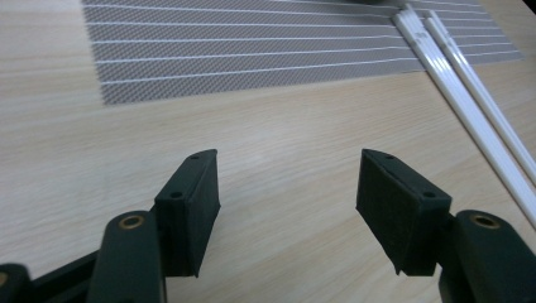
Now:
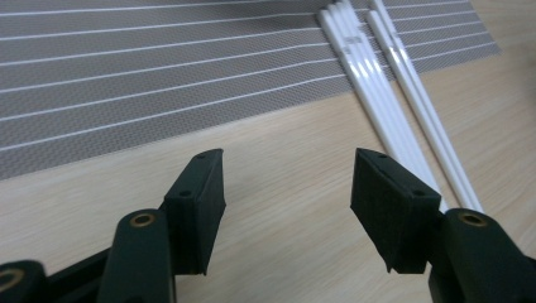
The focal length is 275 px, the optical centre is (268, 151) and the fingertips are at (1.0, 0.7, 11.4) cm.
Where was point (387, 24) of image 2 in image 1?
[441, 27]
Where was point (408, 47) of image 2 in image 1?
[458, 46]
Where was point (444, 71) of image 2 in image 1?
[486, 66]
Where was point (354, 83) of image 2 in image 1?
[426, 66]
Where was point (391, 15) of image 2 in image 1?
[442, 22]
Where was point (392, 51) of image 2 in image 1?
[448, 46]
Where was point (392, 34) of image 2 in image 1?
[446, 35]
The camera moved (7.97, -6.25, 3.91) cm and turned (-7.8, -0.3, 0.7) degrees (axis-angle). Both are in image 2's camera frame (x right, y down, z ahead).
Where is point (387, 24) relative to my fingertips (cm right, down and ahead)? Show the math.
Match in image 1: (441, 27)
Lens distortion: small
Without the rotation = (441, 27) rotated by (7.8, 0.3, -0.7) degrees = (454, -24)
Disparity in x = 454 - 387 = 67 px
Pixels from centre = 454 - 268 = 186 px
Depth = (focal length · move right - pixels from centre · move ahead) / disparity = (275 · 7.97 - 186 · 3.91) / 67 = (2191.75 - 727.26) / 67 = 1464.49 / 67 = 21.9 cm
Right of the camera = (x - centre x) · depth / focal length = (387 - 268) · 21.9 / 275 = 9.5 cm
Down from the camera = (y - centre y) · depth / focal length = (24 - 151) · 21.9 / 275 = -10.1 cm
From the fingertips = (right, down, depth) - fingertips = (9.5, -10.1, 21.9) - (1.0, 0.7, 11.4) = (8.5, -10.8, 10.5) cm
Between the fingers? no
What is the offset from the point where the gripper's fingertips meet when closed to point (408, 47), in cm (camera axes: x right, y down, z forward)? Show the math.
Match in image 1: (458, 46)
Lens distortion: small
Without the rotation = (458, 46) rotated by (7.8, 0.3, -0.7) degrees = (471, -3)
Disparity in x = 471 - 408 = 63 px
Pixels from centre = 471 - 268 = 203 px
Depth = (focal length · move right - pixels from centre · move ahead) / disparity = (275 · 7.97 - 203 · 3.91) / 63 = (2191.75 - 793.73) / 63 = 1398.02 / 63 = 22.2 cm
Right of the camera ≈ 11.5 cm
Down from the camera ≈ -8.5 cm
From the fingertips = (right, down, depth) - fingertips = (11.5, -8.5, 22.2) - (1.0, 0.7, 11.4) = (10.5, -9.2, 10.8) cm
Between the fingers? no
